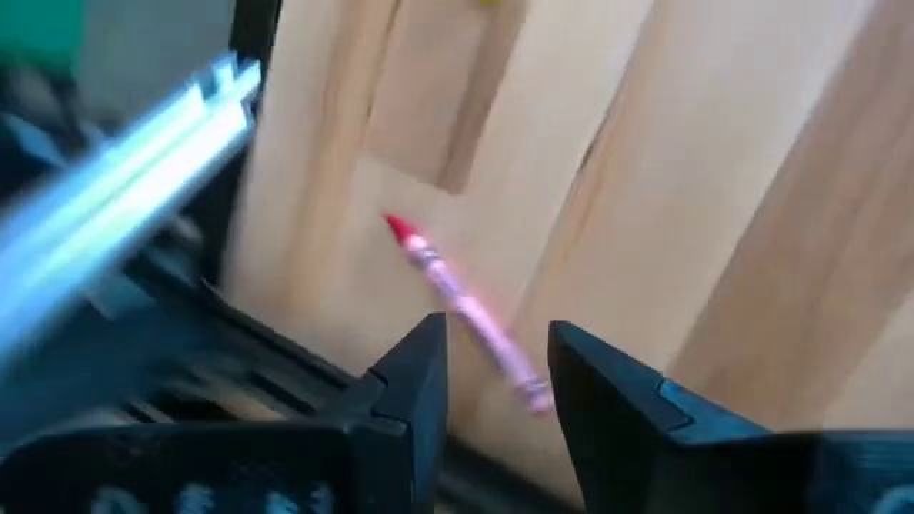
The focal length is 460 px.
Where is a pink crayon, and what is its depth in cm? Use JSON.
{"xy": [511, 361], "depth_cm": 17.4}
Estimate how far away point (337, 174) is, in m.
0.185
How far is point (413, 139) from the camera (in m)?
0.170
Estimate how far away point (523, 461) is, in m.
0.181
